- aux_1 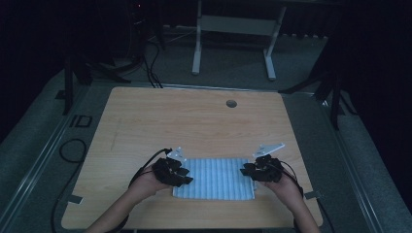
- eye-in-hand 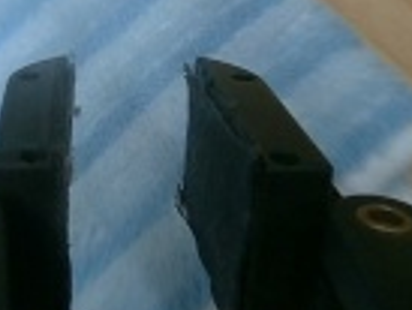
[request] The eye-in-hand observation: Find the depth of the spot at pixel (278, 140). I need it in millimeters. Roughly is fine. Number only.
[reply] 84
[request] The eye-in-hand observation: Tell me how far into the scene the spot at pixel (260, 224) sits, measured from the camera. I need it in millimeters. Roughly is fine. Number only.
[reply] 80
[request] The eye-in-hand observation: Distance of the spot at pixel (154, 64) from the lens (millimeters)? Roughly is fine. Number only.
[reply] 167
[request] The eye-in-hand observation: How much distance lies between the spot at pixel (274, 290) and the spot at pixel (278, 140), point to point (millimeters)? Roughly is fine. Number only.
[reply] 18
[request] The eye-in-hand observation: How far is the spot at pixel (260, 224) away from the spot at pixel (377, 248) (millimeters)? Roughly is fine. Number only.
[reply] 13
